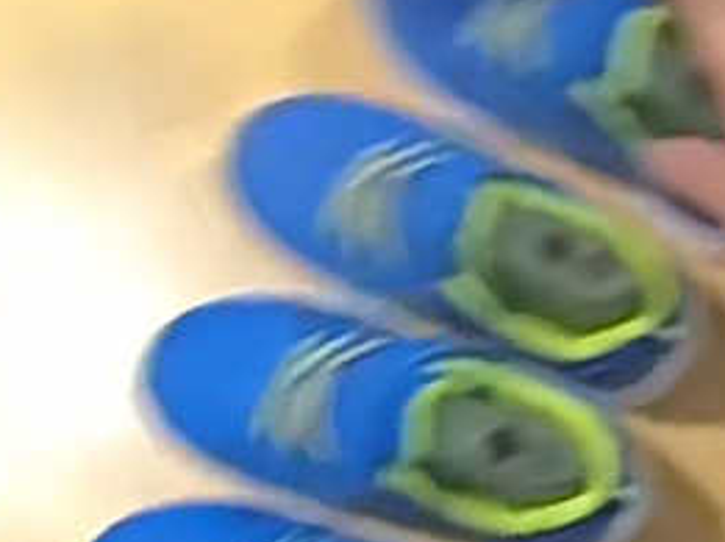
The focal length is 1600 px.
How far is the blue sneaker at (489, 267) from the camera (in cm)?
59.7
